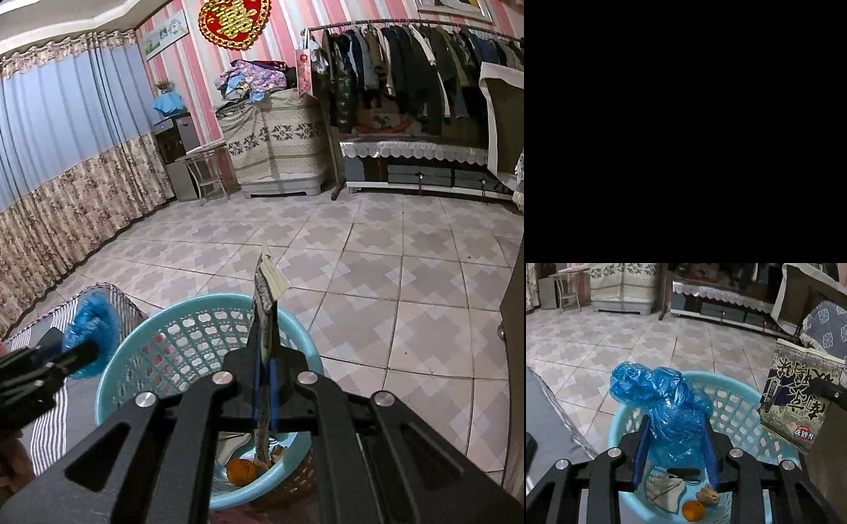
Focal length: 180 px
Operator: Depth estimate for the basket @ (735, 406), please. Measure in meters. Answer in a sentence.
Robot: The depth of the basket @ (735, 406) is 0.31 metres.
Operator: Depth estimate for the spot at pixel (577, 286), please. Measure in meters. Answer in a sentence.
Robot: The depth of the spot at pixel (577, 286) is 1.73 metres.
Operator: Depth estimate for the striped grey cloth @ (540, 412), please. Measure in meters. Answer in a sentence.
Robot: The depth of the striped grey cloth @ (540, 412) is 0.20 metres.
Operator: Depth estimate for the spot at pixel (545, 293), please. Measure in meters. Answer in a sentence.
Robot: The depth of the spot at pixel (545, 293) is 1.62 metres.
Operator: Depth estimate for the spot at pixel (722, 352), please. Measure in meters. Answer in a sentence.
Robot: The depth of the spot at pixel (722, 352) is 1.41 metres.
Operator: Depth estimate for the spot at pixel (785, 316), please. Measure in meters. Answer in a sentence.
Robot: The depth of the spot at pixel (785, 316) is 1.52 metres.
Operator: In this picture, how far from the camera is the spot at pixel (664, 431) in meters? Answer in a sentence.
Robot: In camera coordinates, the spot at pixel (664, 431) has a depth of 0.11 metres.
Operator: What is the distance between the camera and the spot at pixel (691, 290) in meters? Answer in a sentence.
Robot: Along the camera's viewing axis, the spot at pixel (691, 290) is 1.63 metres out.
